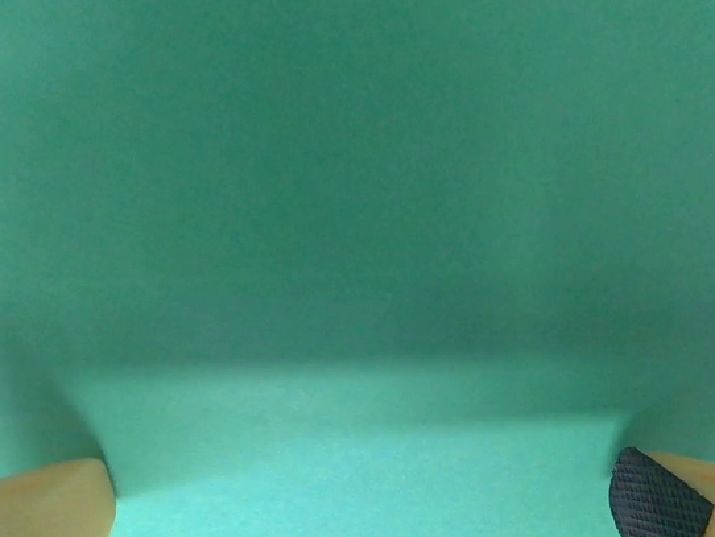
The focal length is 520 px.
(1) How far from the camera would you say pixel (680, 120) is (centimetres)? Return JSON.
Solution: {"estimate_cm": 7.1}
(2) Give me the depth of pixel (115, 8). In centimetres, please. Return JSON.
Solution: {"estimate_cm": 6.4}
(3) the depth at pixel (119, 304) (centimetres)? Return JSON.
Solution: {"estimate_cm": 8.0}
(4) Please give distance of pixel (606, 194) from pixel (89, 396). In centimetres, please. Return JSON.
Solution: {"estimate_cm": 9.0}
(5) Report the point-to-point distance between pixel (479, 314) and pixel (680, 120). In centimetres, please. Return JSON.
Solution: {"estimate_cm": 4.0}
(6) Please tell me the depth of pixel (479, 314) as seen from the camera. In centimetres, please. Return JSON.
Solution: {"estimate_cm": 8.3}
